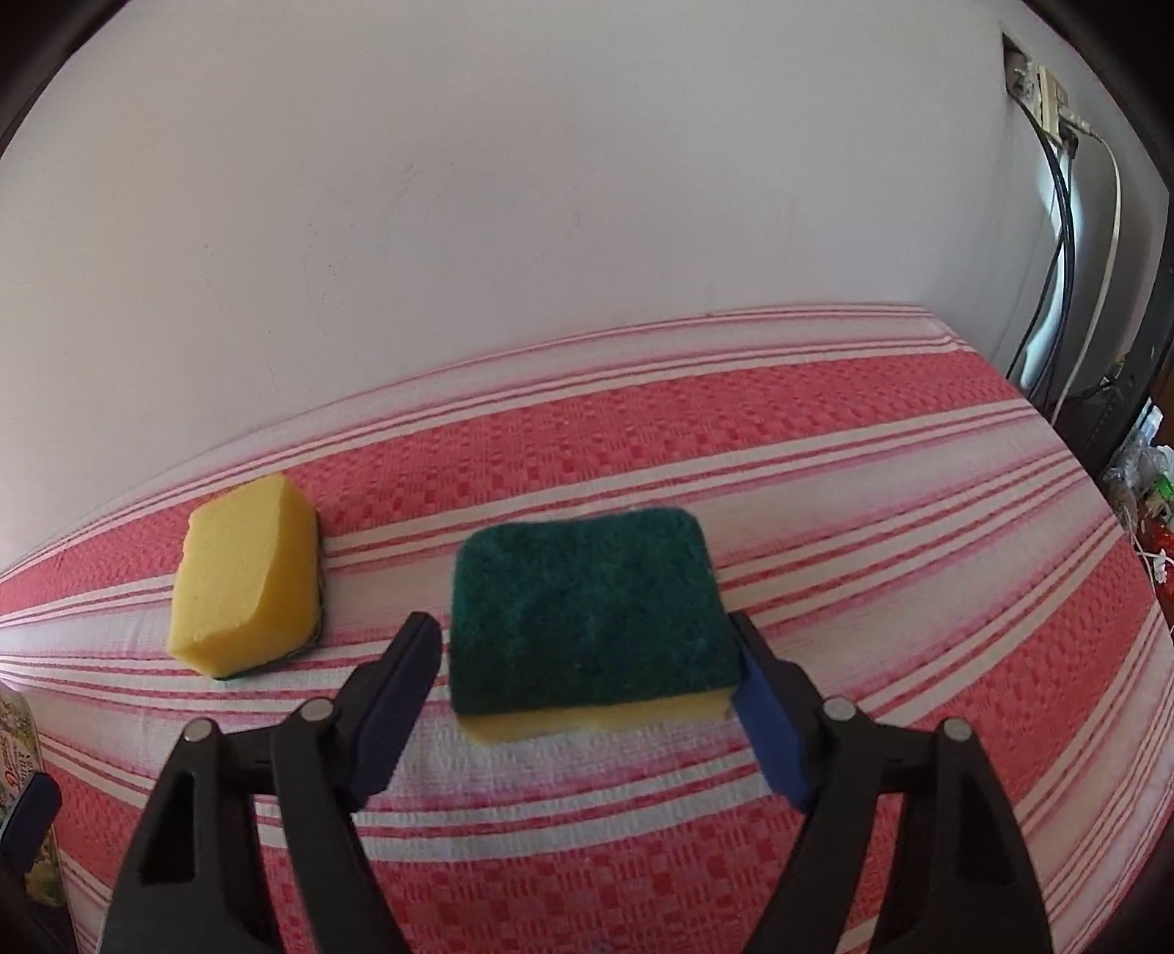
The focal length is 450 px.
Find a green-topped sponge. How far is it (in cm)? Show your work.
Location: (580, 624)
Edges: (450, 638), (723, 609)
Span in the image = √((723 − 450)² + (638 − 609)²) = 275 px
Real span ≈ 6.4 cm
Depth = focal length × real span ÷ span in the image = 450 × 6.4 ÷ 275 = 10.5 cm
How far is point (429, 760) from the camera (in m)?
0.10
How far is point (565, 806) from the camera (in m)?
0.10
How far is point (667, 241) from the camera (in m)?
0.20
